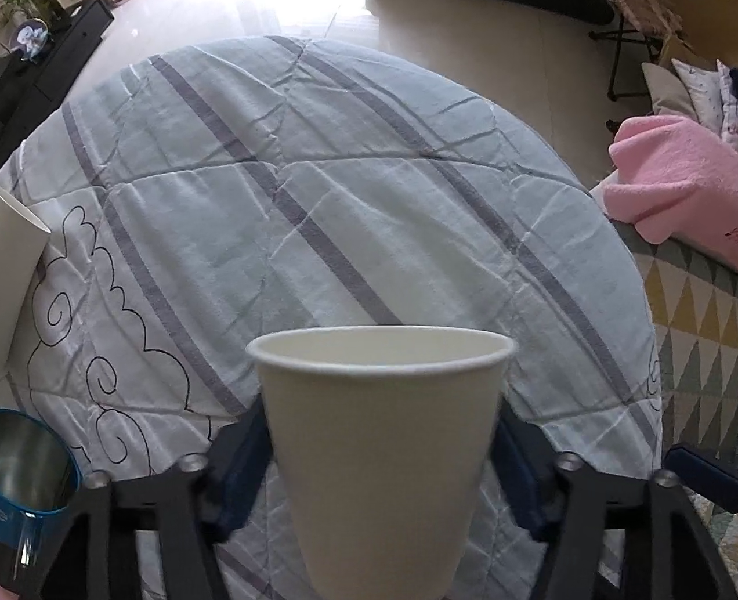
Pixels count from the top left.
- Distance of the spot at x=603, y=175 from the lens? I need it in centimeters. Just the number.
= 91.2
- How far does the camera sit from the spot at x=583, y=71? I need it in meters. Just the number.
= 0.969
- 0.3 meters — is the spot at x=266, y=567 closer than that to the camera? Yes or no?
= Yes.
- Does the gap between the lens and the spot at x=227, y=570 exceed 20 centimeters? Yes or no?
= No.
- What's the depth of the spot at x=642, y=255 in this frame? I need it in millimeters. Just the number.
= 482
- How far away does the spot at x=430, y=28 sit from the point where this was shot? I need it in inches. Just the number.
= 38.7
